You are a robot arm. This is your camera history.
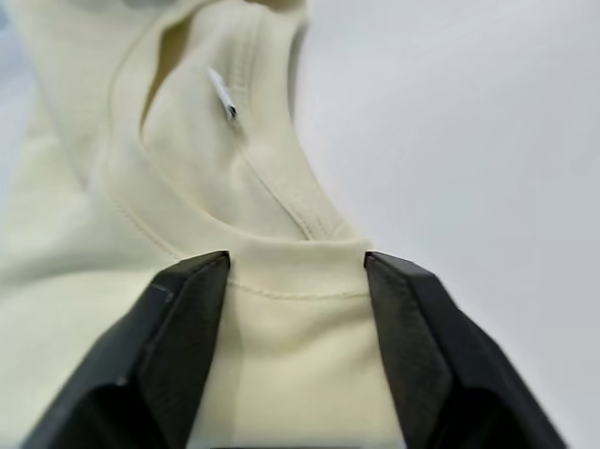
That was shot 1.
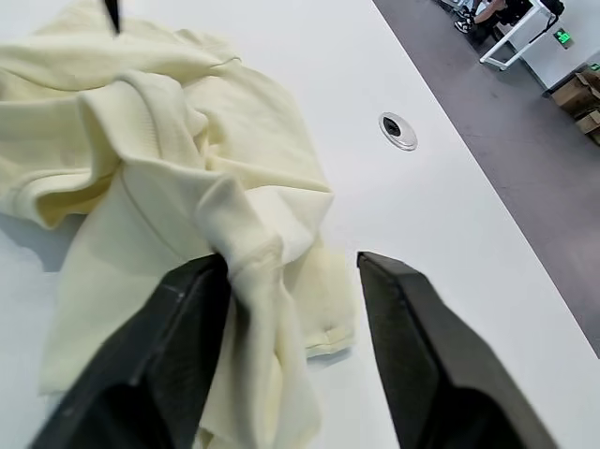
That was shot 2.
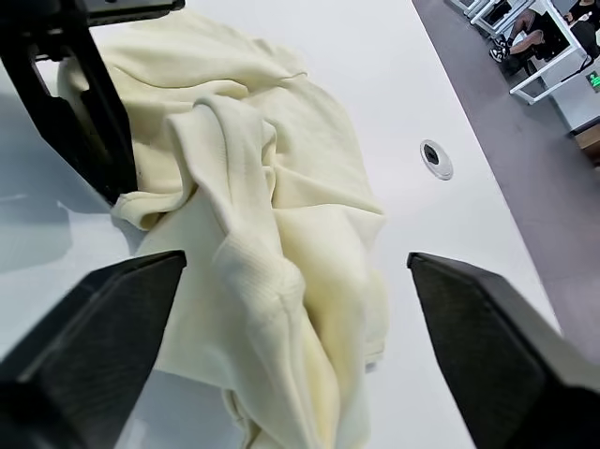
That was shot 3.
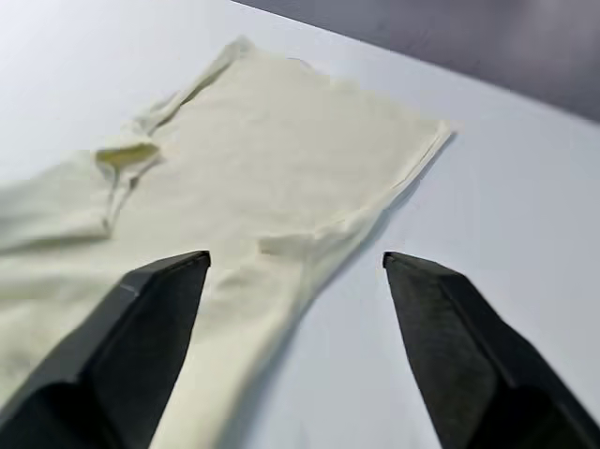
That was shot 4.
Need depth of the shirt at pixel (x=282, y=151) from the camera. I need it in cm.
30
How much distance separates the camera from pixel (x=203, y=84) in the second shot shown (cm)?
21
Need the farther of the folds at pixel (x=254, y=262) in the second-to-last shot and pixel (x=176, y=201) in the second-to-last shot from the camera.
pixel (x=176, y=201) in the second-to-last shot
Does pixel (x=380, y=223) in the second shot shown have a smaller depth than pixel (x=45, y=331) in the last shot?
No
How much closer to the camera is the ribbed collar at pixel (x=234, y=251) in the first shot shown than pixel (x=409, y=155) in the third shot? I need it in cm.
23
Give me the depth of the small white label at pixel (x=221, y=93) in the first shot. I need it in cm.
12
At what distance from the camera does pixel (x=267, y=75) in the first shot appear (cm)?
13
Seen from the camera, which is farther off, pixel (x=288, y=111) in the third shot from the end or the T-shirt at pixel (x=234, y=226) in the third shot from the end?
pixel (x=288, y=111) in the third shot from the end
